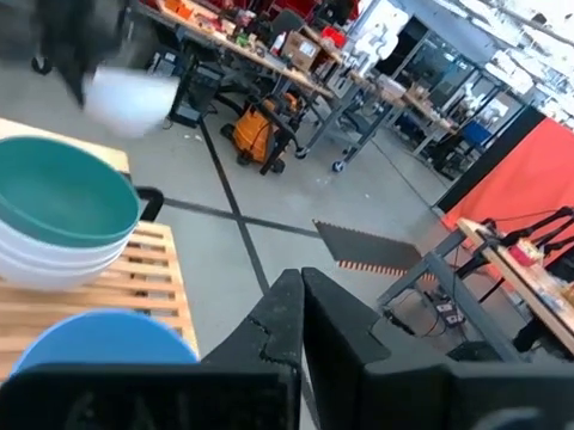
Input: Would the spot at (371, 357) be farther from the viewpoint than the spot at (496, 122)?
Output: no
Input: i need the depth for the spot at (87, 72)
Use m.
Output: 0.43 metres
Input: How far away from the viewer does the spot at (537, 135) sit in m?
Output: 4.19 metres
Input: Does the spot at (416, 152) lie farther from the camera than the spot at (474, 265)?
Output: yes
